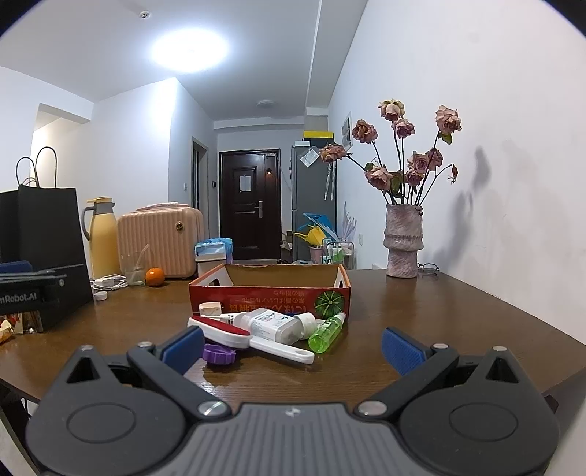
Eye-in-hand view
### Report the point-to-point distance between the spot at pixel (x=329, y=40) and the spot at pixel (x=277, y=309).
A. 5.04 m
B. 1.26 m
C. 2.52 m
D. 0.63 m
C. 2.52 m

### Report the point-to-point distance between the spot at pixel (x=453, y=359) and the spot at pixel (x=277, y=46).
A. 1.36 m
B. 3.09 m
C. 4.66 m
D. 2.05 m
B. 3.09 m

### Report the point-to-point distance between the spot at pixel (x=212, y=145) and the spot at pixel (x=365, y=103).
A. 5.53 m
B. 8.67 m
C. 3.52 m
C. 3.52 m

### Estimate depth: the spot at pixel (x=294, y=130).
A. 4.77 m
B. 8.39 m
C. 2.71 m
A. 4.77 m

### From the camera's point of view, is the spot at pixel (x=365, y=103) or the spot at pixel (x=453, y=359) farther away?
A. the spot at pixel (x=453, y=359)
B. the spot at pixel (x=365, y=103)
B. the spot at pixel (x=365, y=103)

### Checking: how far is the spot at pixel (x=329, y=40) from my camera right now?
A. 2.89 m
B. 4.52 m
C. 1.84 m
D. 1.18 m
C. 1.84 m

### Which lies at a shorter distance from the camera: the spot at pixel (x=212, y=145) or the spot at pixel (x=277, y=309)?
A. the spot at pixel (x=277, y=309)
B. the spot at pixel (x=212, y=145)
A. the spot at pixel (x=277, y=309)

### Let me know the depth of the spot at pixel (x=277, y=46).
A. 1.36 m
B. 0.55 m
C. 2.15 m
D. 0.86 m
C. 2.15 m

